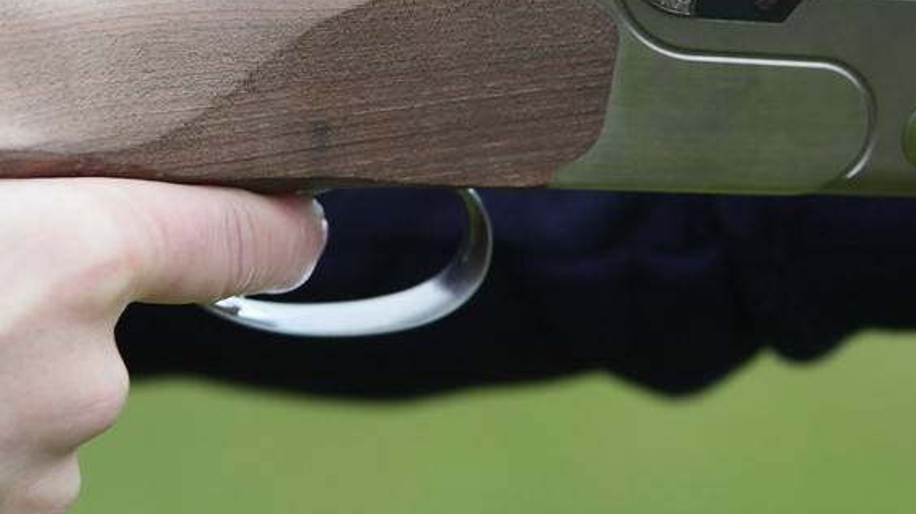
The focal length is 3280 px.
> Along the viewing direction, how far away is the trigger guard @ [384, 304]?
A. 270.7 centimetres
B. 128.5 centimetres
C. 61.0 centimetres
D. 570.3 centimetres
C.
